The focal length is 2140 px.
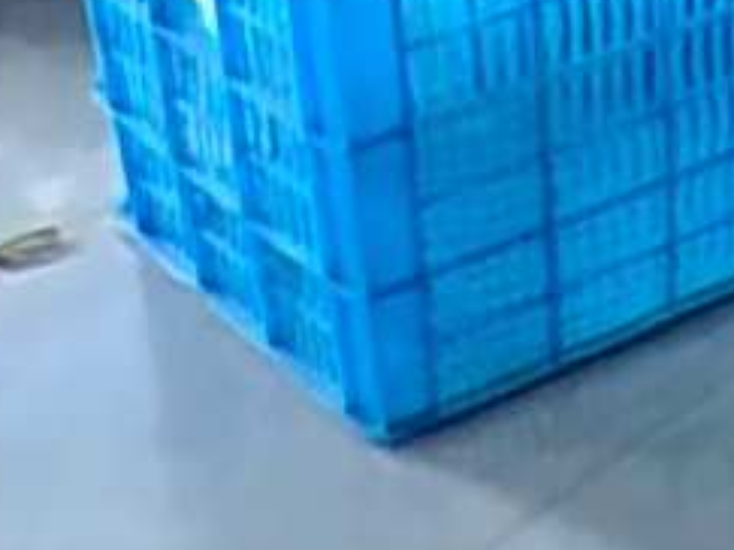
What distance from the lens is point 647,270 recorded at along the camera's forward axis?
1.505 meters

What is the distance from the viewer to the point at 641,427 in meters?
1.463

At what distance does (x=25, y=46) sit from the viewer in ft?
7.788

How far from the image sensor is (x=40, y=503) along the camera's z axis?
138.7cm

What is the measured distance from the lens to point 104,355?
1568 mm

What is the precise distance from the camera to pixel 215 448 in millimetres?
1430

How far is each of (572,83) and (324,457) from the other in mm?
296

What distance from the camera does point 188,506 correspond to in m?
1.385

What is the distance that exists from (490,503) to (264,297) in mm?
244

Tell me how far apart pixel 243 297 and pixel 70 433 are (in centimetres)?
17.0

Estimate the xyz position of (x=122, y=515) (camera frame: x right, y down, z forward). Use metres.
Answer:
(-0.158, 0.155, 1.385)

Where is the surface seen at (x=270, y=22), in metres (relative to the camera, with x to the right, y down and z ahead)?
(-0.060, -0.158, 1.350)

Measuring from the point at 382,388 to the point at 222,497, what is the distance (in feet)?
0.428

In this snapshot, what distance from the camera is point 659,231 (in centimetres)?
149.7

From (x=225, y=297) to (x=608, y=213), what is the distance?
30.3 cm

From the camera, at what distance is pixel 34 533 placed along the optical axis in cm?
136.6

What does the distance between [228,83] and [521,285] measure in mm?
241

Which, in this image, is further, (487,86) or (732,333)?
(732,333)

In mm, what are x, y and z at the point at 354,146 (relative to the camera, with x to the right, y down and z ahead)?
(-7, -79, 1331)

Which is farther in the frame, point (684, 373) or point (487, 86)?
point (684, 373)
